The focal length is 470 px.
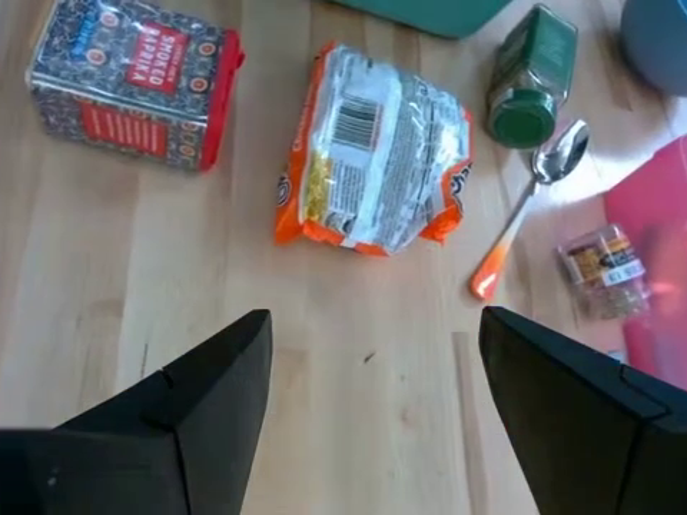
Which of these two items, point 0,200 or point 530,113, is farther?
point 530,113

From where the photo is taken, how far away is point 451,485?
0.804 feet

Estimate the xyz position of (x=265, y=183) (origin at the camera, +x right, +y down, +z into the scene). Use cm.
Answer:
(-4.4, -4.2, 26.2)

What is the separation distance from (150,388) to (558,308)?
29.8cm

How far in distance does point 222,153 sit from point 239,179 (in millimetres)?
18

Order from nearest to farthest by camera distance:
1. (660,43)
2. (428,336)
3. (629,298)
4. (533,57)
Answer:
(428,336), (629,298), (533,57), (660,43)

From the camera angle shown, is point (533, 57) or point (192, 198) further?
point (533, 57)

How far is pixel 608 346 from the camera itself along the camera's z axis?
0.32m

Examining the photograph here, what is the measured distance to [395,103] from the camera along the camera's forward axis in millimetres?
262

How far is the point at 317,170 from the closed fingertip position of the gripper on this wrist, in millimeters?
145

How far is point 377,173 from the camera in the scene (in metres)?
0.25

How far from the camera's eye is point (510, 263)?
308 millimetres

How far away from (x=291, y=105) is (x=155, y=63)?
91 mm

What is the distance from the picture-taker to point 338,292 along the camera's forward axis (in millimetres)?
257

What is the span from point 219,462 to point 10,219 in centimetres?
19.6

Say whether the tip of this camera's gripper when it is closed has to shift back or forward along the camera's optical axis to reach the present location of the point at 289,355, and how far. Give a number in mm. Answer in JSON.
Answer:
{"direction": "forward", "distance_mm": 127}

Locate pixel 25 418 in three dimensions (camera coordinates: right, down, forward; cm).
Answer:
(-13.0, 6.6, 18.9)

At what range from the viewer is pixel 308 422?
0.23 meters

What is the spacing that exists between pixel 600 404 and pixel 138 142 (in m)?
0.22

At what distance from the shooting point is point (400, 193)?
25.1 centimetres

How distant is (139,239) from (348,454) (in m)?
0.15

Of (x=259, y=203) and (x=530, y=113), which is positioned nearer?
(x=259, y=203)

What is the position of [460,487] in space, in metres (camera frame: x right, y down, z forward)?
(0.062, 0.122, 0.247)

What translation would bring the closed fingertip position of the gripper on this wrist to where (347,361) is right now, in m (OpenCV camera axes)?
(-0.009, 0.037, 0.137)

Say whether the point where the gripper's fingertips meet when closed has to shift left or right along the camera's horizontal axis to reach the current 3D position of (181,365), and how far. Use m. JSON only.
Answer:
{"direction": "left", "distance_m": 0.037}

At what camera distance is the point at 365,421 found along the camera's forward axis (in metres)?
0.24

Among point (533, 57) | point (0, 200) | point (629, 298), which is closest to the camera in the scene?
point (0, 200)
